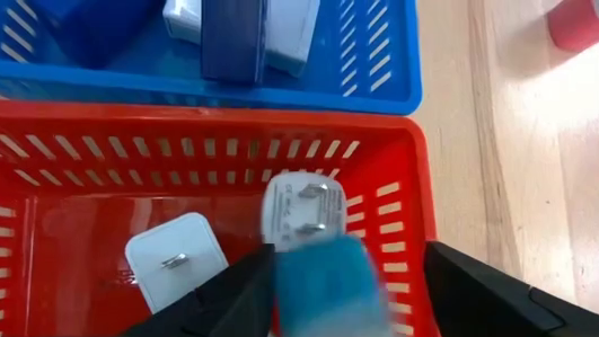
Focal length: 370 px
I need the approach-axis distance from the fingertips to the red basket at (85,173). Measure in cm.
3.0 cm

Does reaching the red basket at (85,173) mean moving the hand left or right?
left

